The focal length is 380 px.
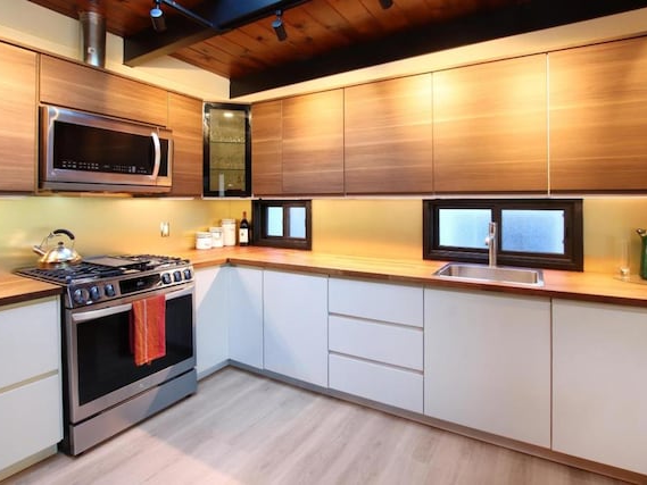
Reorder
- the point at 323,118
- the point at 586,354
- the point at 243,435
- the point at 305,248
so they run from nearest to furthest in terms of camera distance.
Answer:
the point at 586,354, the point at 243,435, the point at 323,118, the point at 305,248

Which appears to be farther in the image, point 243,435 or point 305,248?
point 305,248

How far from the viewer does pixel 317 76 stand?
2.78m

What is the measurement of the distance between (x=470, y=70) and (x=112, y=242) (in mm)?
2613

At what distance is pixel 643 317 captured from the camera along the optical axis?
165 centimetres

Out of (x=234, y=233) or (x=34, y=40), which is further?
(x=234, y=233)

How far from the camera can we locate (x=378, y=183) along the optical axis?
2.57 m

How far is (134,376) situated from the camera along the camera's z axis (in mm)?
2215

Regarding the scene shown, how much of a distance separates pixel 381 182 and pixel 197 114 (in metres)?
1.51

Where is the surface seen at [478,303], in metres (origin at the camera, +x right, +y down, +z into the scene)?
(0.81, 0.32, 1.99)

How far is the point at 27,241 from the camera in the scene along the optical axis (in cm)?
232

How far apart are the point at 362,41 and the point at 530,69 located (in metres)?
1.07

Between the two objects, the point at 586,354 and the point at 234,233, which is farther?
the point at 234,233

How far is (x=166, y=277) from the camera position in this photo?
2349 millimetres

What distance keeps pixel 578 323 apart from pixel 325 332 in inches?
55.2

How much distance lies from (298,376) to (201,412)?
65 centimetres

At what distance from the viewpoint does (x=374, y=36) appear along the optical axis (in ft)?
8.12

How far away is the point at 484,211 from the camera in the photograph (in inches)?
101

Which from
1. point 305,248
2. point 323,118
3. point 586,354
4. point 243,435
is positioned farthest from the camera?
point 305,248

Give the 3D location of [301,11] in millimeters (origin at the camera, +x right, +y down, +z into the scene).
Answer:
(-120, -1292, 2151)

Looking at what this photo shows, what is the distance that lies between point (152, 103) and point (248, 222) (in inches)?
52.3

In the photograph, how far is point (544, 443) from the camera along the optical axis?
1.87m

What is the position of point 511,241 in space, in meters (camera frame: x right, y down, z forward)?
(1.23, -0.01, 2.49)
